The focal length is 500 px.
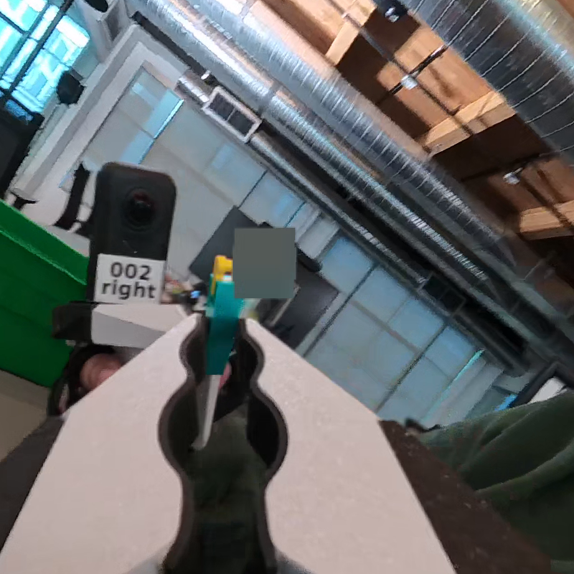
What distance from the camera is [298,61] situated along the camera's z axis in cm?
476.9

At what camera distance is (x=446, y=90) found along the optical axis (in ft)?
15.768

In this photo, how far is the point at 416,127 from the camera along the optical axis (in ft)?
17.646

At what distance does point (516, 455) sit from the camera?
36.5 cm

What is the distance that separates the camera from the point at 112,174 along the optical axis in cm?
27.6

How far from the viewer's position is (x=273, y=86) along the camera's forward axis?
17.490 feet

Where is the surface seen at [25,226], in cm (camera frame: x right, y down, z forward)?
(-29.8, -6.3, 55.2)

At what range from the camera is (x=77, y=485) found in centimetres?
7.2

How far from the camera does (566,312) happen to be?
5.215m

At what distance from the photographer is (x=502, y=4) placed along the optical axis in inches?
104.53

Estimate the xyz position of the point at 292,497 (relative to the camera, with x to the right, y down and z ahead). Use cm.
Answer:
(0.1, 3.4, 7.5)
